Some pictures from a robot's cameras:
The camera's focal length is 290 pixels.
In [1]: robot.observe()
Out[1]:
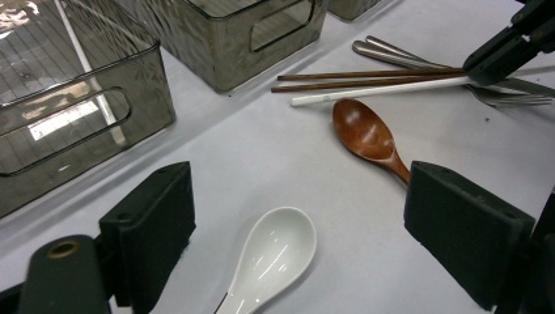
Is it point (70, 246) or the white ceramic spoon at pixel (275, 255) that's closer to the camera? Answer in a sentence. It looks like point (70, 246) is nearer.
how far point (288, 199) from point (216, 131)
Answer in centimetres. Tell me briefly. Around 8.6 centimeters, point to point.
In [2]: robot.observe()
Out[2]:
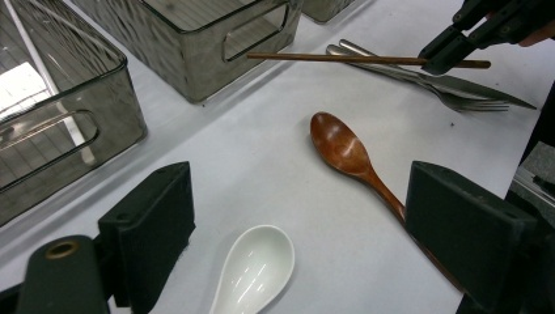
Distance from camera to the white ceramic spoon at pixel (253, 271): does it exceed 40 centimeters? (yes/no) no
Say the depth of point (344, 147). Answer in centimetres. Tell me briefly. Estimated at 24.0 centimeters.
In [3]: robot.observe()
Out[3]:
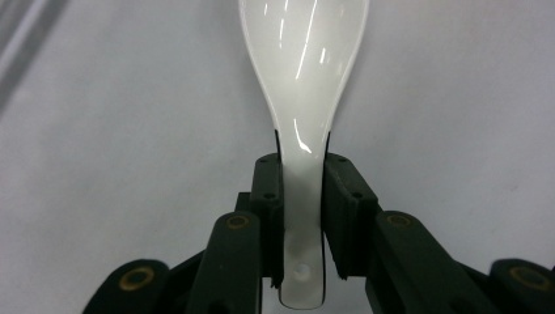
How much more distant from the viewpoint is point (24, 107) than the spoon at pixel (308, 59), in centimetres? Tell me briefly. Something like 2.5 centimeters.
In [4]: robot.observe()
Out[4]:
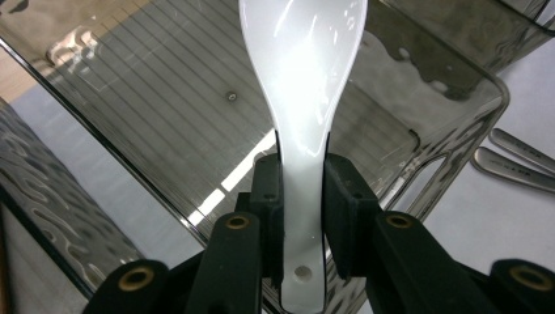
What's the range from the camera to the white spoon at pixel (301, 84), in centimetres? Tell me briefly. About 9.4 centimeters.
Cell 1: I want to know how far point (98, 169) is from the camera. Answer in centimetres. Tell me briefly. Depth: 21.3 centimeters.
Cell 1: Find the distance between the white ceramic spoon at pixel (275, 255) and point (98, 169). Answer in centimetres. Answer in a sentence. It's about 14.8 centimeters.
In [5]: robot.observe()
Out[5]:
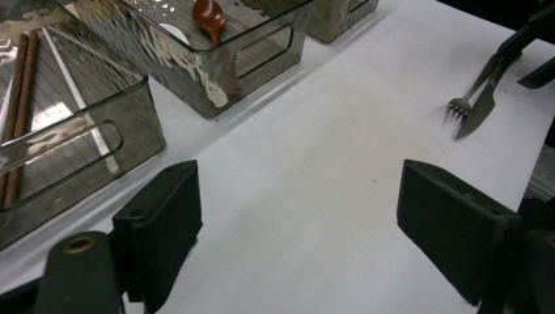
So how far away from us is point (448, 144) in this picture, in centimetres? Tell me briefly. Estimated at 29.1 centimeters.
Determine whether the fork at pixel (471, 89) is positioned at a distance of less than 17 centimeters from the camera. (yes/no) no
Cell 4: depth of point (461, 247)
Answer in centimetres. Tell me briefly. 19.4 centimeters from the camera.
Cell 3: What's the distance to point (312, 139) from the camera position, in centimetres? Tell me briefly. Around 9.5 centimeters.
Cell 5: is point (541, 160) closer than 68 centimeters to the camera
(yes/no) yes
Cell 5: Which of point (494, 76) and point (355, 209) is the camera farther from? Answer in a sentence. Point (494, 76) sits farther back.
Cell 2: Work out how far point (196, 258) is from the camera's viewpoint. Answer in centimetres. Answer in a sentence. It's 19.5 centimeters away.
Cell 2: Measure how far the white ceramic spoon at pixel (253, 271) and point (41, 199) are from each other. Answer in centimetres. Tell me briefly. approx 15.2 centimeters
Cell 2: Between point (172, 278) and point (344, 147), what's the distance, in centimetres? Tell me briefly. About 16.3 centimeters, straight-line.
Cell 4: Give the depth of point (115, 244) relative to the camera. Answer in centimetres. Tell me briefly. Maybe 16.6 centimeters.
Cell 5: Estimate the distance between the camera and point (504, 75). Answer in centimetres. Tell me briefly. Somewhere near 37.7 centimeters.
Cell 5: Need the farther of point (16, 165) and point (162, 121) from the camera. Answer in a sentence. Point (162, 121) is further.
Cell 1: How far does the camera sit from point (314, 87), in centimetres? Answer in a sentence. Point (314, 87) sits about 27.7 centimeters away.
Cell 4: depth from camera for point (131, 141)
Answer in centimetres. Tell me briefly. Depth: 19.8 centimeters.
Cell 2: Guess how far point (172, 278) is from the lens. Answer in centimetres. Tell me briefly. 18.6 centimeters, roughly.
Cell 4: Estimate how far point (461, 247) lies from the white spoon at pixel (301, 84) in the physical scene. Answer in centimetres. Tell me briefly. Roughly 17.8 centimeters.
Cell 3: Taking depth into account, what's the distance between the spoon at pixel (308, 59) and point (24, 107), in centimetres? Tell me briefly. Looks like 11.9 centimeters.
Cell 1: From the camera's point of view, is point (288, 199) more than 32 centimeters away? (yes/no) no
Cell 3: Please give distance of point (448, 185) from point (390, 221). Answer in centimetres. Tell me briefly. Around 7.1 centimeters.
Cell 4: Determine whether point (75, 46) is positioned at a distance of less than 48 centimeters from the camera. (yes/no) yes
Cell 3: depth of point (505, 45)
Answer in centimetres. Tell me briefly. Looks like 12.3 centimeters.
